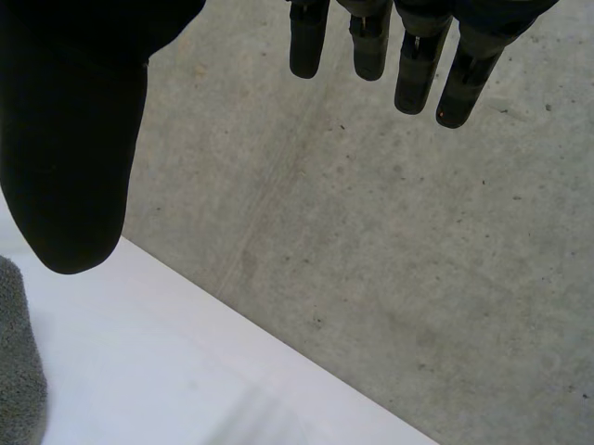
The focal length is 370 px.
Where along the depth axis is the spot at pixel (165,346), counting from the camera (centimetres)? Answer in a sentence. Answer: Relative to the camera, the spot at pixel (165,346) sits at a depth of 55 cm.
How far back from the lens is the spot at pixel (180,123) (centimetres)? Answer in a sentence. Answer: From the lens, the spot at pixel (180,123) is about 78 cm away.
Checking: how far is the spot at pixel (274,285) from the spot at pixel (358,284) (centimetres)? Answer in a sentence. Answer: From the spot at pixel (274,285) to the spot at pixel (358,284) it is 17 cm.
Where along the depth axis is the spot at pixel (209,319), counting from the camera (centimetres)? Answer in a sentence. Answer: Along the camera's viewing axis, the spot at pixel (209,319) is 68 cm out.
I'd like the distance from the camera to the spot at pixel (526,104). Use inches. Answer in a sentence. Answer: The z-distance from the camera to the spot at pixel (526,104) is 24 in.
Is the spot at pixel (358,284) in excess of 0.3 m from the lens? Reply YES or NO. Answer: YES.
